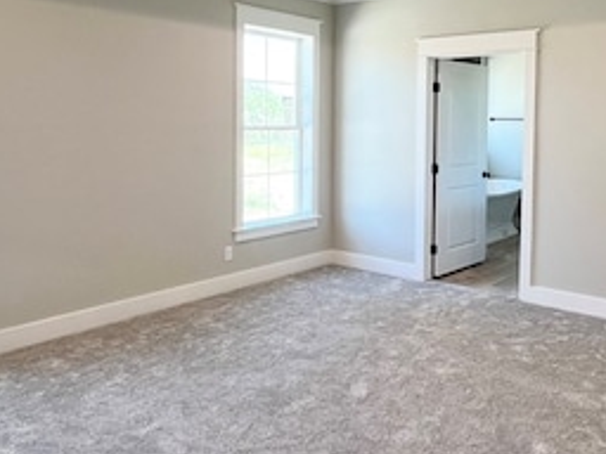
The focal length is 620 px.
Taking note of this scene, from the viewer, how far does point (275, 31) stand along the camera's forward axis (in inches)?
212

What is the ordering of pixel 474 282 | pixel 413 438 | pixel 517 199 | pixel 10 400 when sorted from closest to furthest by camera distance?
1. pixel 413 438
2. pixel 10 400
3. pixel 474 282
4. pixel 517 199

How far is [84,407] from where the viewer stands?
3.32 meters

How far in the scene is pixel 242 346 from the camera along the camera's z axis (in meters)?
4.09

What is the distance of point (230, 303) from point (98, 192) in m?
1.32

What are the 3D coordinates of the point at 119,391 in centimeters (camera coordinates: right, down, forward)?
(-93, 83, 350)

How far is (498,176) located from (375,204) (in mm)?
3083

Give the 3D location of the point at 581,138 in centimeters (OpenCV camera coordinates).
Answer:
(210, -68, 438)

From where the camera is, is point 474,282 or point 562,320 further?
point 474,282

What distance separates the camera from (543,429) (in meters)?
2.93

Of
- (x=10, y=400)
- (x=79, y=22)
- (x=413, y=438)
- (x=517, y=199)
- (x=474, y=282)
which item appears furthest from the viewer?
(x=517, y=199)

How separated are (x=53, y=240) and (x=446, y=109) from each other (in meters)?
3.37

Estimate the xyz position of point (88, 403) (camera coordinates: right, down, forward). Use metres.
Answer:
(-1.05, 0.85, 3.37)

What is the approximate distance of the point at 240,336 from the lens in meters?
4.25

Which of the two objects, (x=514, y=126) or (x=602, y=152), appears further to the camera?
(x=514, y=126)

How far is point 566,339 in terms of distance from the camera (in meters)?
4.06

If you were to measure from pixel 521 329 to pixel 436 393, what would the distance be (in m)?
1.24

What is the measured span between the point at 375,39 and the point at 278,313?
2654 mm

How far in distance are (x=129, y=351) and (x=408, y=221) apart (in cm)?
267

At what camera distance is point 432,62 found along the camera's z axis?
5210 millimetres

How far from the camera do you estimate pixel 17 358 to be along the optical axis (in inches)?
158

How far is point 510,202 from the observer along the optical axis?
7392 mm

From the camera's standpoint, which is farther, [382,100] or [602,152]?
[382,100]
